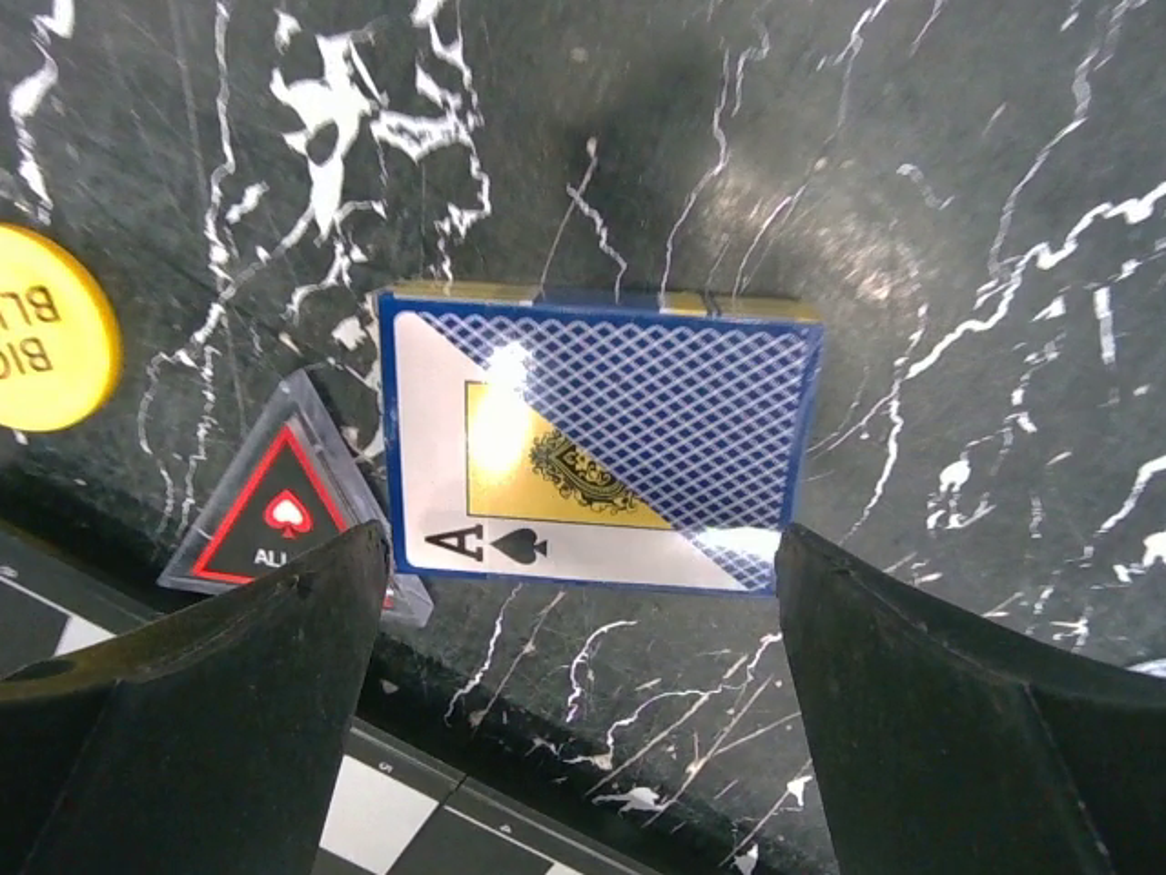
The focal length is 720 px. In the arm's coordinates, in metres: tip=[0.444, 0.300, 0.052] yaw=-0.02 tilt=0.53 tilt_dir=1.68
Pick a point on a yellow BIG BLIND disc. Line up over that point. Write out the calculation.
Yellow BIG BLIND disc: at (59, 327)
Spot straight below the gripper: (580, 518)
Gap right in the image: about -0.125 m
Gap up in the image: about 0.040 m
Image right, in the arm's axes = (cos(yaw), sin(yaw)) = (cos(-0.02), sin(-0.02)) = (1.000, -0.020)
Image up, in the arm's axes = (-sin(yaw), cos(yaw)) = (0.020, 1.000)
Move = gap right * image right + gap up * image up = -0.125 * (1.000, -0.020) + 0.040 * (0.020, 1.000) = (-0.124, 0.043) m
Goal = tip + move = (0.444, 0.300) + (-0.124, 0.043) = (0.320, 0.343) m
Distance to move = sqrt((-0.124)^2 + 0.043^2) = 0.131 m
Lined up already (within 0.02 m)? 0.131 >= 0.02, so no
